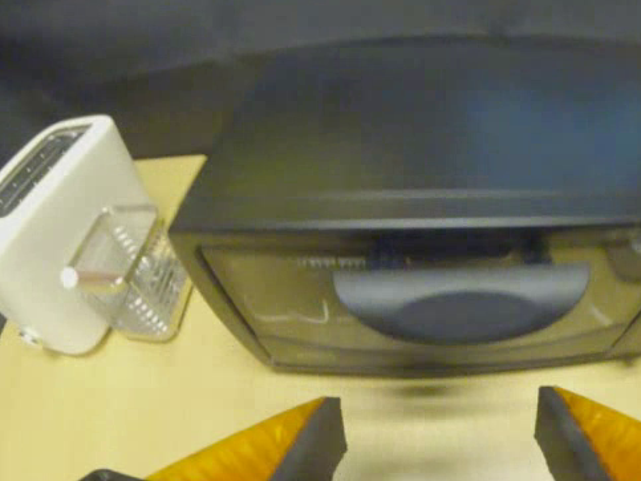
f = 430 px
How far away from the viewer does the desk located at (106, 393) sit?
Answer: ~35.8 cm
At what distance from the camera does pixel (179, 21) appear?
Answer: ~46.2 cm
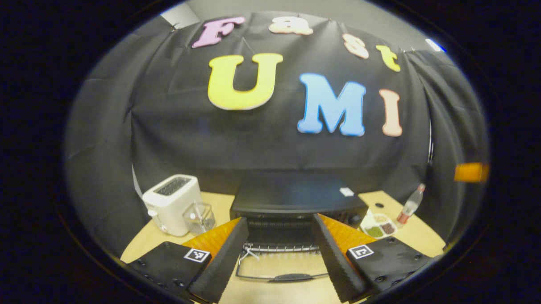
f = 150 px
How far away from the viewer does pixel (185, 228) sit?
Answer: ~34.1 cm
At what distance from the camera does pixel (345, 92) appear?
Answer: ~58.2 cm
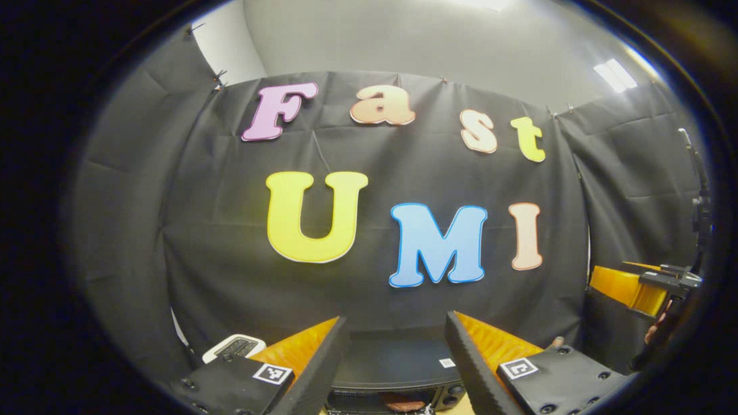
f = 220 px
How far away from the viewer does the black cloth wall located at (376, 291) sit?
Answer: ~65.2 cm
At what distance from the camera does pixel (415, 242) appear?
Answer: ~69.8 cm
